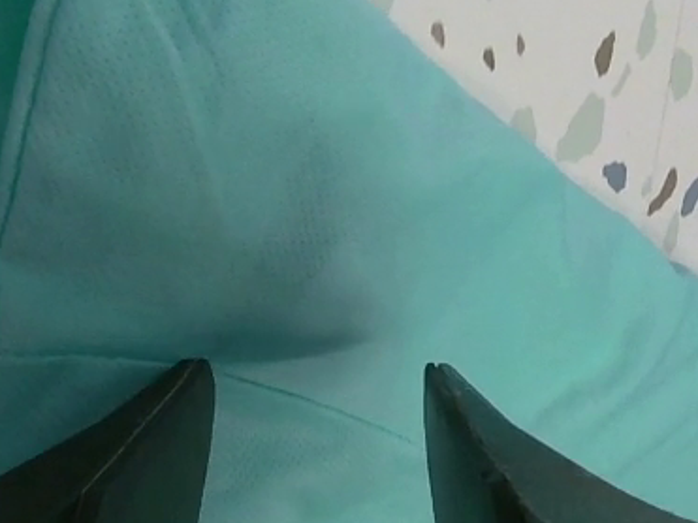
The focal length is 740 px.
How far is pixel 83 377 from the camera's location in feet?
0.466

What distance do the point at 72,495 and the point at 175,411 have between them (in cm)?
3.6

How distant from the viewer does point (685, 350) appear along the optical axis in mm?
306

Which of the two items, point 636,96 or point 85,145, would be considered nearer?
point 85,145

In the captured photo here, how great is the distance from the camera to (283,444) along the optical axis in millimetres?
179

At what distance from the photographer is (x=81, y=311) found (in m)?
0.138

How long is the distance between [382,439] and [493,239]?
0.210 feet

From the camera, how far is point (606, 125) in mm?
226

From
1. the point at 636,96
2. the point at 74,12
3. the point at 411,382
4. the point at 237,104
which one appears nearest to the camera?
the point at 74,12

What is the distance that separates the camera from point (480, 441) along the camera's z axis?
99 mm

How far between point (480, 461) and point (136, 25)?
0.092 m

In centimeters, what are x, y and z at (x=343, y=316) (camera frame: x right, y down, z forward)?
(-0.1, 1.3, 17.9)

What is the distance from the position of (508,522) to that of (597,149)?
0.175 metres

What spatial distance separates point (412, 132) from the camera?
174mm

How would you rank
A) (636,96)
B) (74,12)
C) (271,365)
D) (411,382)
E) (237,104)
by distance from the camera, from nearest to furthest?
(74,12) < (237,104) < (271,365) < (411,382) < (636,96)

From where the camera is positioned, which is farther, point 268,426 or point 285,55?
point 268,426

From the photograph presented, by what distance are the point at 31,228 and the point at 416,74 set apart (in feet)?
0.296

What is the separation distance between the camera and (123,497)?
8.9 centimetres

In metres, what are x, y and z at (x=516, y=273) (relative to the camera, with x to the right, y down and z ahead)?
(0.050, 0.004, 0.220)

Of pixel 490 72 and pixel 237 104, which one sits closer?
pixel 237 104

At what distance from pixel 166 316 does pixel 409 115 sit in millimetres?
72

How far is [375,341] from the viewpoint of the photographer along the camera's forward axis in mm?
190

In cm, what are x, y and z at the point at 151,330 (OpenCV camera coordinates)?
(-4.0, 1.4, 14.9)
